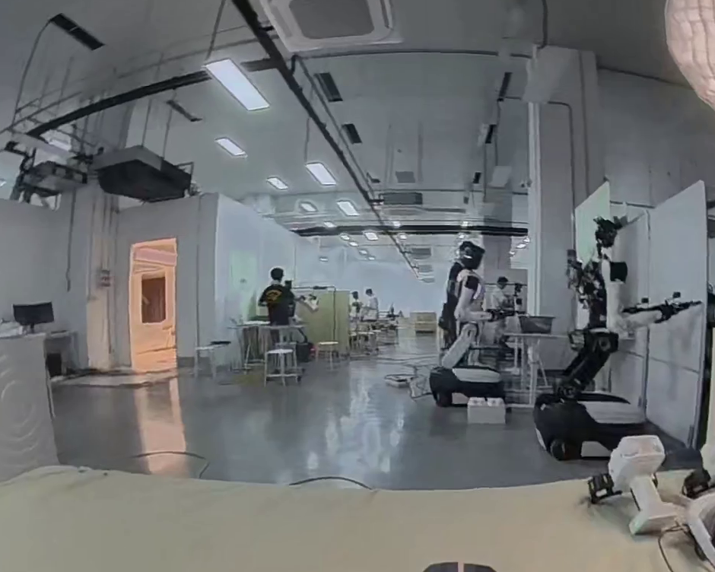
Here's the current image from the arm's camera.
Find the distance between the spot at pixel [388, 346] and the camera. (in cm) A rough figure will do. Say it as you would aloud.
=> six hundred sixty-five centimetres
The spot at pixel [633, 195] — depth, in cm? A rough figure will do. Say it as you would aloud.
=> five hundred ninety-seven centimetres
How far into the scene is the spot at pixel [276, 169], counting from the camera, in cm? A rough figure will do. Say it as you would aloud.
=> seven hundred sixty-four centimetres
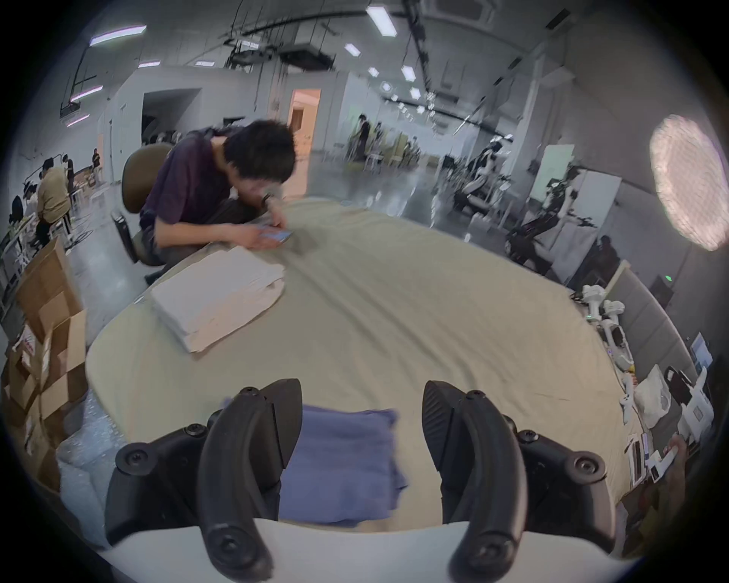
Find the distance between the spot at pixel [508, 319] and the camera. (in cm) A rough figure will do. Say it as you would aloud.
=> fifty-eight centimetres
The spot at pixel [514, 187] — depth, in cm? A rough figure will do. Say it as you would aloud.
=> four hundred seven centimetres
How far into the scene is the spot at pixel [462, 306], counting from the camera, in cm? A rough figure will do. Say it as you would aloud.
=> fifty-nine centimetres
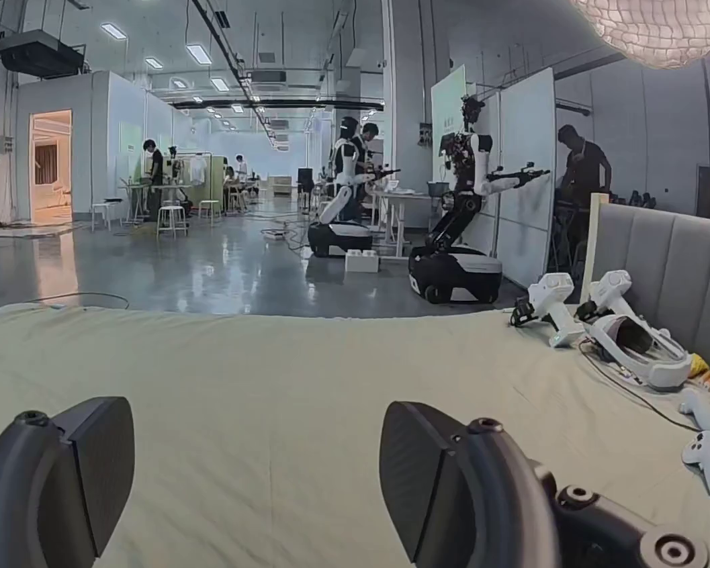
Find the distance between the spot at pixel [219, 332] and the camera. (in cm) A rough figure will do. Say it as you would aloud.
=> ninety centimetres
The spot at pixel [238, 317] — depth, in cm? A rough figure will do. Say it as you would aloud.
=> one hundred two centimetres
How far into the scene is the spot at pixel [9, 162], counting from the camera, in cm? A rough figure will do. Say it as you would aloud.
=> four hundred sixty-four centimetres
